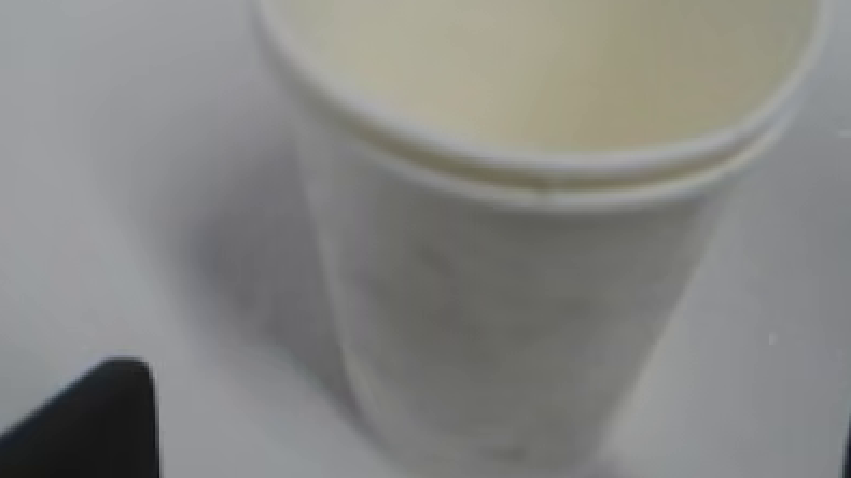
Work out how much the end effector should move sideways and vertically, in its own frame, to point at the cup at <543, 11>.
0.5 cm to the right and 3.2 cm up
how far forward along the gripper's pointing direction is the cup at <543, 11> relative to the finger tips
roughly 5.9 cm
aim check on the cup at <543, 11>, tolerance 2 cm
no
